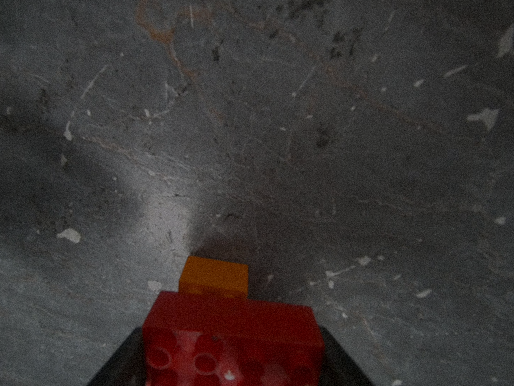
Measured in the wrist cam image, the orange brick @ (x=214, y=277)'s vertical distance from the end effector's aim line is 1 cm up.
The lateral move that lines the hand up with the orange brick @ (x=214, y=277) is 1 cm to the left.
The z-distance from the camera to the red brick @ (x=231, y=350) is 8 cm.
